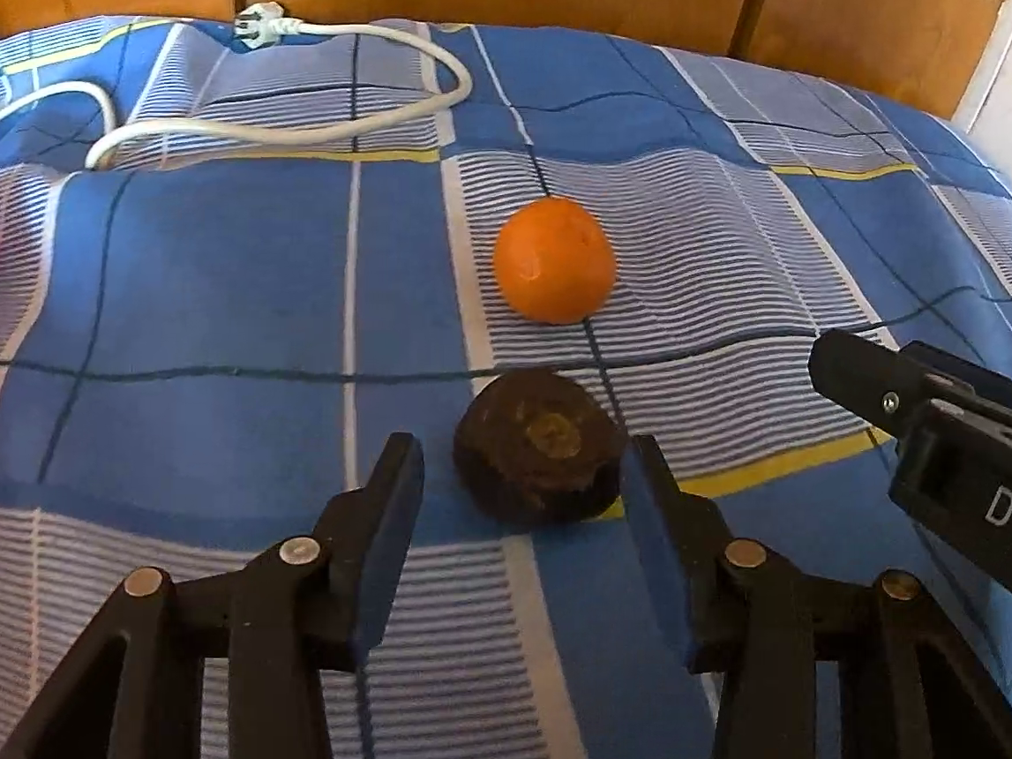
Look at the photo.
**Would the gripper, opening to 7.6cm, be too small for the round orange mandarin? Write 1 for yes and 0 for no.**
0

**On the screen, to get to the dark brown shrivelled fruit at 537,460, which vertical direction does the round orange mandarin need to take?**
Down

